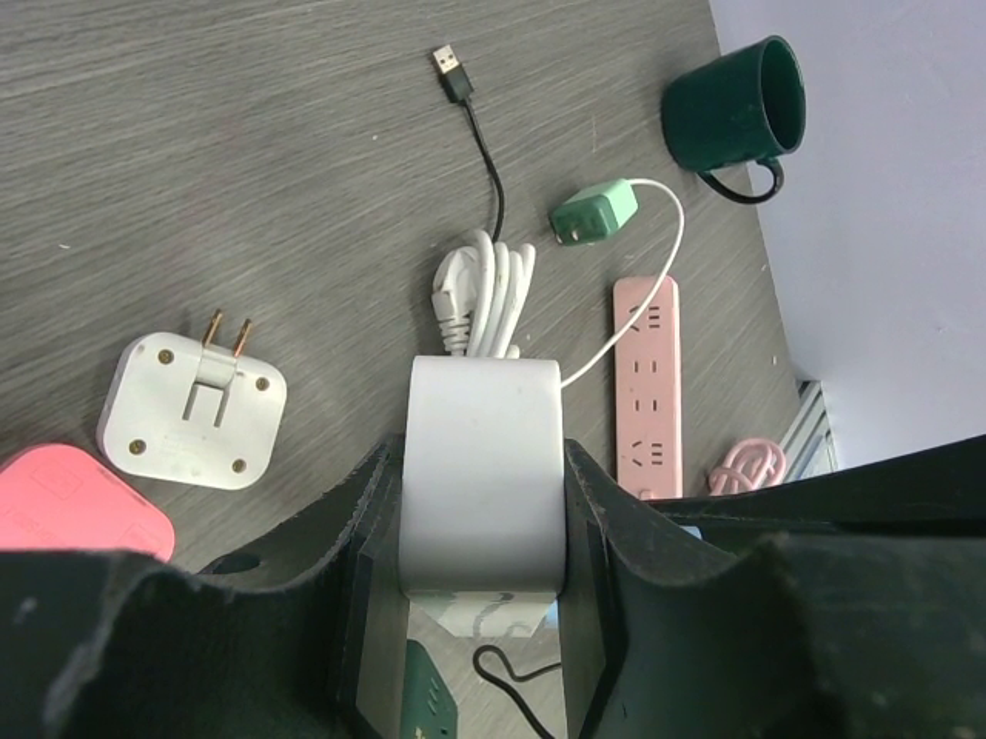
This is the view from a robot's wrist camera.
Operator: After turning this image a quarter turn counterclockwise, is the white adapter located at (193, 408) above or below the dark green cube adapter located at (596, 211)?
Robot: below
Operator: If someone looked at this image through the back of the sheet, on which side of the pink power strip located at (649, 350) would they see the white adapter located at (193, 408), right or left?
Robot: right
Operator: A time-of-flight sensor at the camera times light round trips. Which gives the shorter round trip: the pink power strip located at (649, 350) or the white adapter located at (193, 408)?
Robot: the white adapter
